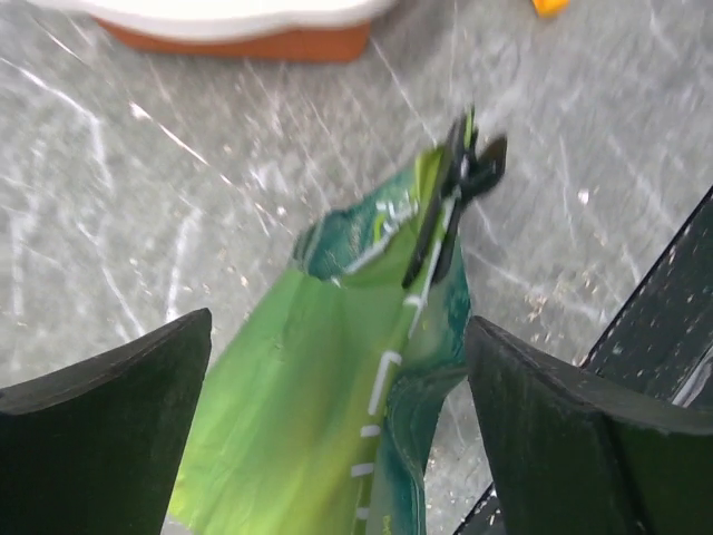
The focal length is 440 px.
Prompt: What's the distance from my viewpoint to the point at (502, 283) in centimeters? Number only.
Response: 33.7

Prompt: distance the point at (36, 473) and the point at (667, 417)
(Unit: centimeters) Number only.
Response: 9.8

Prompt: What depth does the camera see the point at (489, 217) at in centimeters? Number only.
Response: 34.7

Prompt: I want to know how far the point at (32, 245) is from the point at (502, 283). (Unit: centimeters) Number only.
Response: 38.8

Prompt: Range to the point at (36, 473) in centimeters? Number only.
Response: 6.8

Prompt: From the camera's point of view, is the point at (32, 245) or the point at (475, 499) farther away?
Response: point at (32, 245)

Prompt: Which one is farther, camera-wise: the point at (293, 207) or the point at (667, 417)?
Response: point at (293, 207)

